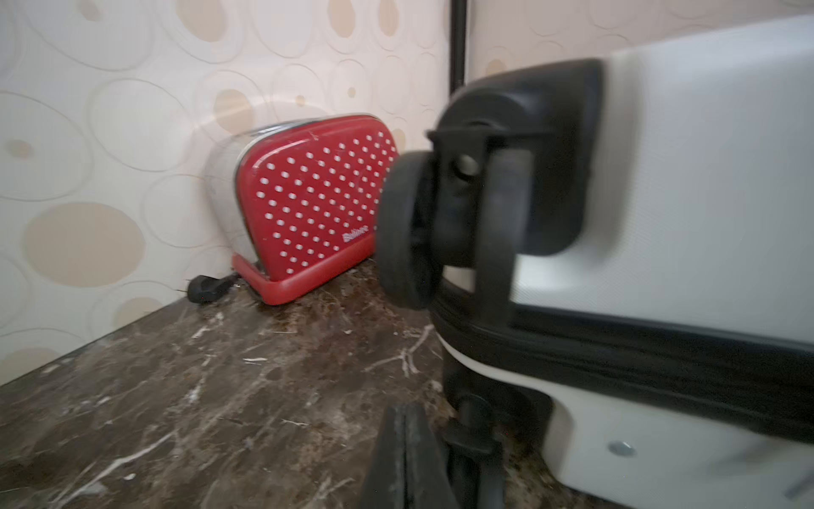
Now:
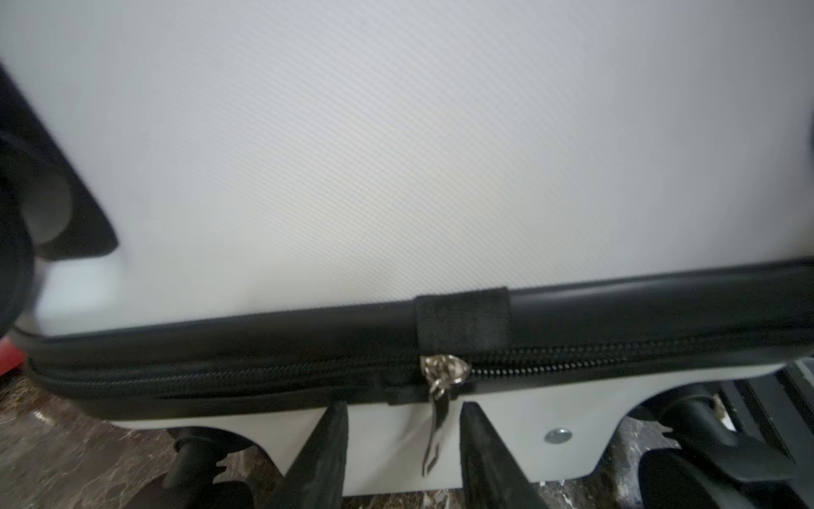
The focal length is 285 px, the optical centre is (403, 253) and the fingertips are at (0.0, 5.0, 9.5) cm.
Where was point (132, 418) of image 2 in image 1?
[485, 362]
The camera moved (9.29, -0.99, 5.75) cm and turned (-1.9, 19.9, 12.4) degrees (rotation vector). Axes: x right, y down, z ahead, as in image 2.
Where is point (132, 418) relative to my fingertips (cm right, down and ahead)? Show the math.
Match in image 1: (485, 362)
Lens distortion: small
Corrected for the turn = (485, 362) rotated by (1.9, -19.9, -12.4) degrees = (403, 338)
Disparity in x = 403 - 132 = 271 px
Pixels from centre = 403 - 403 = 0 px
Depth = (focal length × move right - pixels from centre × move ahead) / disparity = (285 × 9.29 - 0 × 5.75) / 271 = (2647.65 - 0) / 271 = 2647.65 / 271 = 9.8 cm
Right of the camera ≈ -9.3 cm
Down from the camera ≈ 5.3 cm
Offset = (right, down, depth) - fingertips = (-9.3, 5.3, 9.8) - (0.0, 5.0, 9.5) = (-9.3, 0.3, 0.3) cm
Would the fingertips close on that exact spot? no
